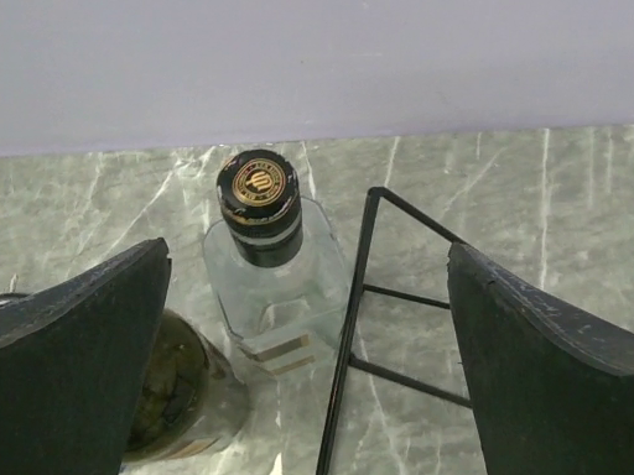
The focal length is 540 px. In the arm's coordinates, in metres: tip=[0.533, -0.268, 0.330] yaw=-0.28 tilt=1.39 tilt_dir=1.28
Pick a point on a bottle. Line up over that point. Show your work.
Bottle: pixel (277, 269)
Where the gripper would land: (300, 400)
Gap right in the picture ≈ -0.012 m
Gap up in the picture ≈ 0.023 m
Picture right, in the arm's axes = (cos(yaw), sin(yaw)) = (cos(-0.28), sin(-0.28)) = (0.961, -0.276)
Picture up, in the arm's axes = (-sin(yaw), cos(yaw)) = (0.276, 0.961)
Move = gap right * picture right + gap up * picture up = -0.012 * (0.961, -0.276) + 0.023 * (0.276, 0.961) = (-0.005, 0.025) m
New position = tip + move = (0.533, -0.268) + (-0.005, 0.025) = (0.528, -0.243) m
Length of the move = sqrt((-0.005)^2 + 0.025^2) = 0.025 m
Lined up already (within 0.02 m)? 0.025 >= 0.02, so no
